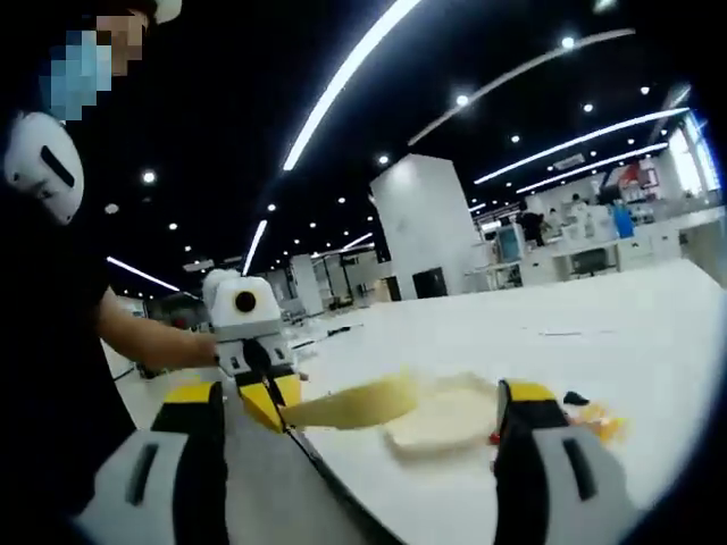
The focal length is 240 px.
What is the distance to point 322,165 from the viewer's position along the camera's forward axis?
3094 millimetres

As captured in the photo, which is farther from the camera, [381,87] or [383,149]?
[383,149]

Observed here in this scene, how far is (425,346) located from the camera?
73.1 centimetres

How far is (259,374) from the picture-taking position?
21.0cm

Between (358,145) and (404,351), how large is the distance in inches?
116.25

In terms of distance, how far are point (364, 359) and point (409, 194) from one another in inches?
114.96

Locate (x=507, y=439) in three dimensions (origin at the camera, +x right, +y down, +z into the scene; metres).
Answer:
(0.054, 0.059, 0.059)

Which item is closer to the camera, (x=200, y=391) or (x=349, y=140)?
(x=200, y=391)

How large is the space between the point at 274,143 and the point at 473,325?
275.0 cm

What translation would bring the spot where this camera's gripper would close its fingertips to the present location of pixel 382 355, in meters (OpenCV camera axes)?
(0.070, 0.201, 0.638)

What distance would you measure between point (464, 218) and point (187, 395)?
3787 mm

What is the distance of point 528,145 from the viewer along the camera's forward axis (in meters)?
3.24

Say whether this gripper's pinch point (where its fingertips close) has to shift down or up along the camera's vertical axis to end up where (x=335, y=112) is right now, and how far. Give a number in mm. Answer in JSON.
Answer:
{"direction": "up", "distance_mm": 1886}

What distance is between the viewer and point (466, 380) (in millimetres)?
406

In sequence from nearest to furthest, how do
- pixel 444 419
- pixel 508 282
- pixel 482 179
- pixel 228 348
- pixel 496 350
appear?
pixel 228 348 → pixel 444 419 → pixel 496 350 → pixel 508 282 → pixel 482 179

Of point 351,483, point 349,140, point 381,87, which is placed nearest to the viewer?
point 351,483

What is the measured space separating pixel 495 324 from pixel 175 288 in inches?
236.11

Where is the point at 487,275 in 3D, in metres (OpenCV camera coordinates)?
(1.863, -0.056, 3.067)

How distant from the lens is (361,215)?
16.009ft

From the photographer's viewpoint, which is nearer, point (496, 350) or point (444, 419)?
point (444, 419)

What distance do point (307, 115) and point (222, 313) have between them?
2353mm

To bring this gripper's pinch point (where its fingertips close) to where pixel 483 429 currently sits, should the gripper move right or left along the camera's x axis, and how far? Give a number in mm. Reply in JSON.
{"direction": "right", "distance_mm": 177}

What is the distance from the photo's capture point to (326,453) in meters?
0.32

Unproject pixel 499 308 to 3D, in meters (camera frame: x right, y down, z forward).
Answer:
(0.589, 0.121, 0.867)

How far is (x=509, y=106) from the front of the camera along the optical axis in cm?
218.4

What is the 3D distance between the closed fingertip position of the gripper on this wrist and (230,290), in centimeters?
17.6

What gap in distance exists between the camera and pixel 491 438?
0.795 ft
